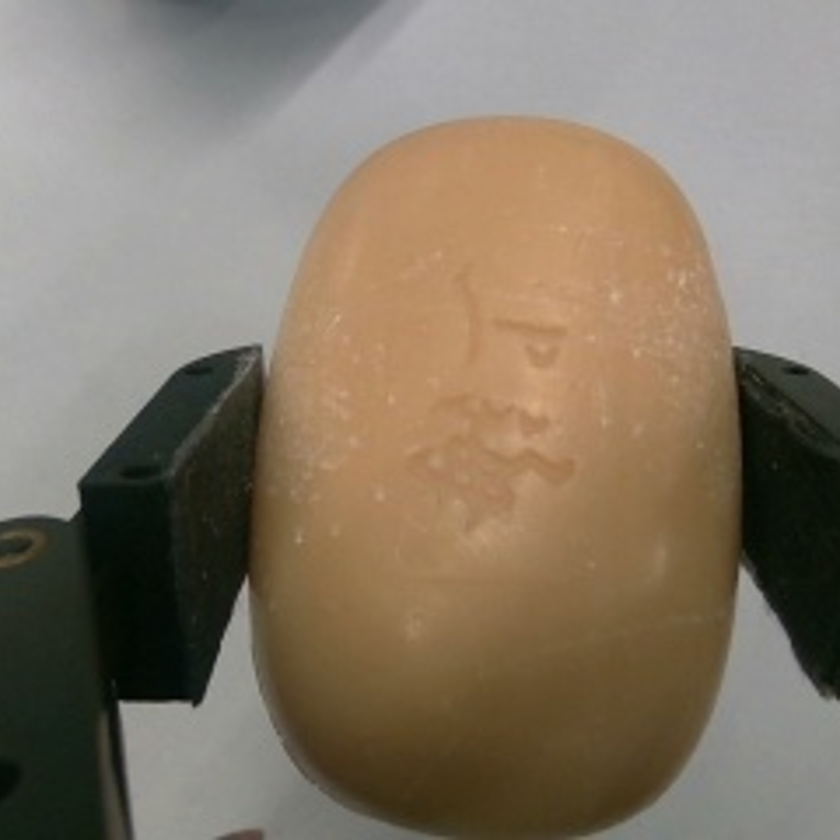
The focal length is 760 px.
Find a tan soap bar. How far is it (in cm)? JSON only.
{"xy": [495, 558], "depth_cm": 7.3}
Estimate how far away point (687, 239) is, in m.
0.09
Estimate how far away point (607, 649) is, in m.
0.07
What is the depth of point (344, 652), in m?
0.07
